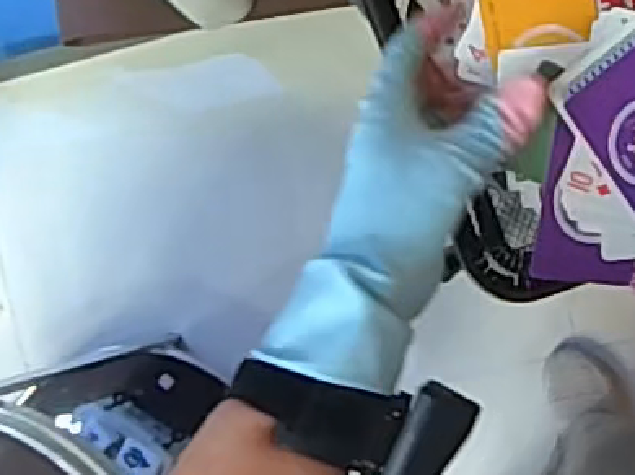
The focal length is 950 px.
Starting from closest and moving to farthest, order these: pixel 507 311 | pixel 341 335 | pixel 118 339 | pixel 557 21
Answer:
pixel 341 335 → pixel 557 21 → pixel 507 311 → pixel 118 339

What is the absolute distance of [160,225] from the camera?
1547 millimetres

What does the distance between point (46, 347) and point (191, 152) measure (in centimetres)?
37.2

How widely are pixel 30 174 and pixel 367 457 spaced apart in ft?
3.977

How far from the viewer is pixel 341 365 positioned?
385 mm

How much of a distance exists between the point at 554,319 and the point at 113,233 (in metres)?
0.700

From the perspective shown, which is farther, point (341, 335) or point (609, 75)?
point (609, 75)

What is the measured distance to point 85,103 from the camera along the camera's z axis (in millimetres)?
1536

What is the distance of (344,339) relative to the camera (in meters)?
0.386

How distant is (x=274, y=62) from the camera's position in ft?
5.232

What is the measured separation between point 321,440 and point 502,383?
932 millimetres

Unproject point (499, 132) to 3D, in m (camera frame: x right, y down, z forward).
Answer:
(0.081, -0.047, 0.416)

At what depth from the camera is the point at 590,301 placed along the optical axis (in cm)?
129.4

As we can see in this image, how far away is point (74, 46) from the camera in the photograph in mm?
1332

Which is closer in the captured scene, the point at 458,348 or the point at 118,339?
the point at 458,348

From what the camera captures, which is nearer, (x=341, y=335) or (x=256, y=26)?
(x=341, y=335)

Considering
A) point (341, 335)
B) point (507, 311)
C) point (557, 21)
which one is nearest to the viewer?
point (341, 335)

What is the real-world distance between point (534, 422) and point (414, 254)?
940 mm

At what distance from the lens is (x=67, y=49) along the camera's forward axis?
1.340 m

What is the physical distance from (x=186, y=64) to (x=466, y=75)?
1.177m

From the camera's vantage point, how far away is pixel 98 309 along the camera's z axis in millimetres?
1517

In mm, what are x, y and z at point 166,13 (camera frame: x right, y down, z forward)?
(-195, -297, 1310)

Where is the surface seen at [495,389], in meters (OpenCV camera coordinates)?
(0.249, 0.212, 1.293)
